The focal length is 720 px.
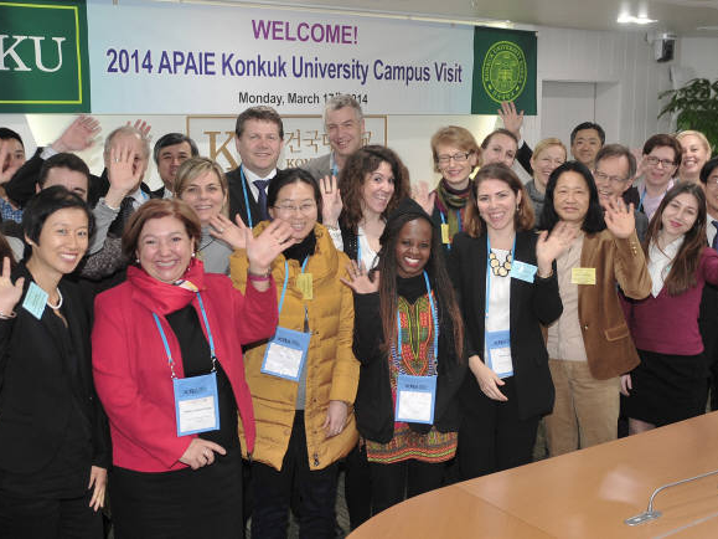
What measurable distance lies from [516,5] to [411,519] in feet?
16.2

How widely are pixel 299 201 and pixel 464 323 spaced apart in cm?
80

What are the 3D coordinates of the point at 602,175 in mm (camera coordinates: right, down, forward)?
(1337, -515, 3950)

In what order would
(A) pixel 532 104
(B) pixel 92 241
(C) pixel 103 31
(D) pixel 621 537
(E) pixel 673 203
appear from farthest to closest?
(A) pixel 532 104 > (C) pixel 103 31 > (E) pixel 673 203 > (B) pixel 92 241 > (D) pixel 621 537

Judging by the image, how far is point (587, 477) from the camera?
232 centimetres

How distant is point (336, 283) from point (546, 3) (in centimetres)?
411

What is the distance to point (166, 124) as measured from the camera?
5.28 metres

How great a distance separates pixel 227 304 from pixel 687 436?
5.72 feet

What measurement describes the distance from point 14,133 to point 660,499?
3.73 m

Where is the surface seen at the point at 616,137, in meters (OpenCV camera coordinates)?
(2.88, -1.48, 8.02)

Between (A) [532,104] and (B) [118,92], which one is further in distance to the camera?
(A) [532,104]

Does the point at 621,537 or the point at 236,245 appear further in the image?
the point at 236,245

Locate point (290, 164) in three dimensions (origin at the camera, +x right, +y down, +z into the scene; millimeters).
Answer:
(-548, -843, 5807)

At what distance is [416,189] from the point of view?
3563 mm

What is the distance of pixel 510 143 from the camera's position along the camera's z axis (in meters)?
4.43

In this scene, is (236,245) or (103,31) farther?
(103,31)

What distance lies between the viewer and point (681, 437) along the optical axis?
2639 mm

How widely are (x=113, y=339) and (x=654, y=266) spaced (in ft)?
7.93

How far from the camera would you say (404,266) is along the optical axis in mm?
2709

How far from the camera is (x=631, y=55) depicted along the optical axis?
309 inches

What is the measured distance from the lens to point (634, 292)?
306 centimetres

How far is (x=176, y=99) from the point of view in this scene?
17.1ft

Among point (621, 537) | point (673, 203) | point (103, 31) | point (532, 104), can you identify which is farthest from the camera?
point (532, 104)
